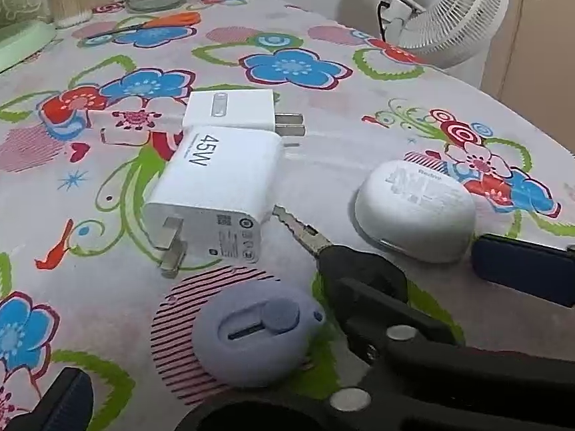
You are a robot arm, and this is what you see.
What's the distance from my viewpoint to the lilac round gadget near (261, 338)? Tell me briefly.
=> Approximately 129 millimeters.
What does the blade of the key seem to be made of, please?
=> The blade of the key seems to be made of metal.
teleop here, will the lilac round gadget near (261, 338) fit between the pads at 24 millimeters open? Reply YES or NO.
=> NO
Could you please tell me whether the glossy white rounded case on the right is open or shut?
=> The glossy white rounded case is shut.
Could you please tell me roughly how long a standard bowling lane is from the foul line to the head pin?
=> A standard bowling lane is about 18.3 metres (60 feet) from the foul line to the head pin.
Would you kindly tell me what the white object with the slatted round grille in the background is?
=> It is an electric fan.
